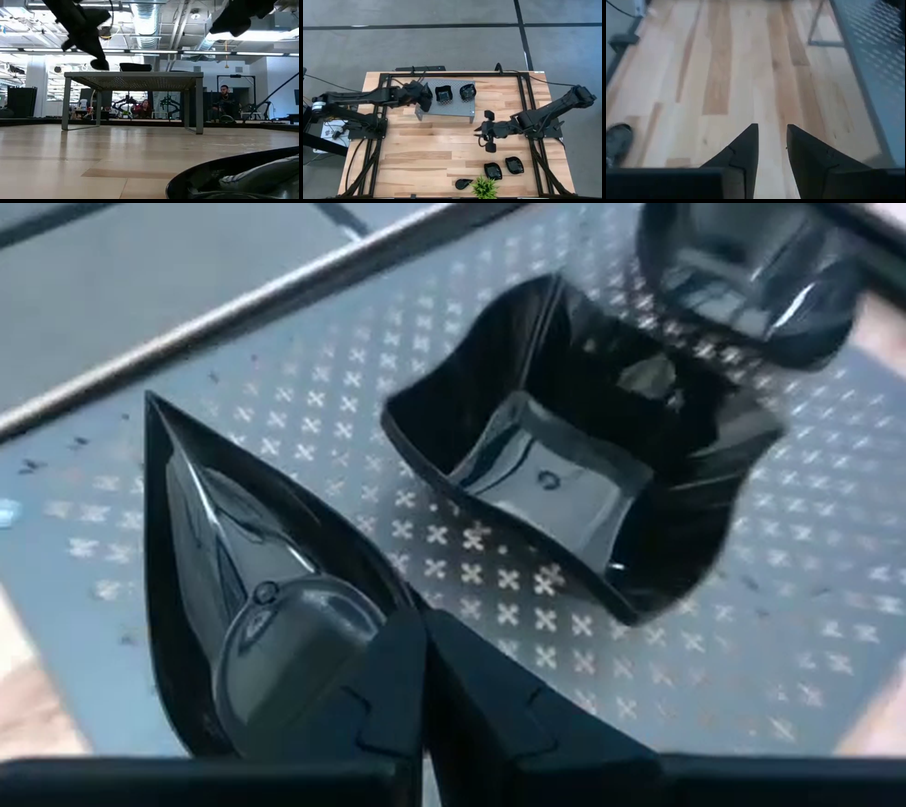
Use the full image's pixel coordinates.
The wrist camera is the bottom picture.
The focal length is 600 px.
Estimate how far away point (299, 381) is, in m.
0.202
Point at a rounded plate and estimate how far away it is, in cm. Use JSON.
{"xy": [745, 272], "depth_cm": 23.5}
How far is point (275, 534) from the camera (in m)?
0.131
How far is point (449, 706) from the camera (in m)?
0.082
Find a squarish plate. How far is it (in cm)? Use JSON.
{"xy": [576, 475], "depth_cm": 19.2}
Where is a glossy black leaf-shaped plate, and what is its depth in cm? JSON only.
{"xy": [237, 597], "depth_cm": 12.7}
